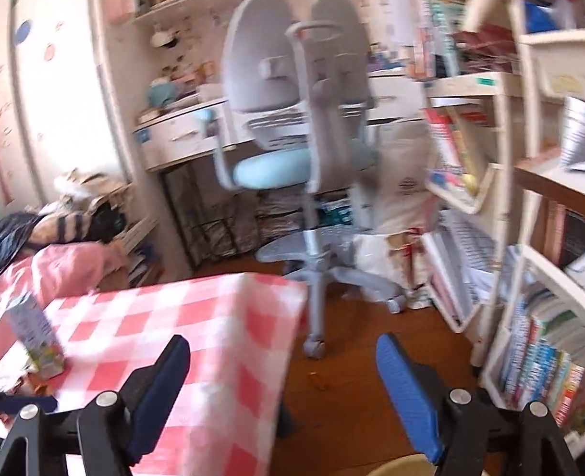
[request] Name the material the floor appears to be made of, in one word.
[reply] Wood
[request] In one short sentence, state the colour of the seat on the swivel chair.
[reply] The chair's seat is light blue.
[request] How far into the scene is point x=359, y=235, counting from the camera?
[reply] About 37.6 inches
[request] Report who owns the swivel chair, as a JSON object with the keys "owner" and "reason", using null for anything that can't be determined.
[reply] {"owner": null, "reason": "The photo doesn't show who owns the chair."}
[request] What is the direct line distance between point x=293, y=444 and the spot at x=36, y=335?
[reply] About 23.0 inches
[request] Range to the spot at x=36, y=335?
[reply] About 11.2 inches
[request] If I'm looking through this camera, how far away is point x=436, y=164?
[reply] About 28.1 inches
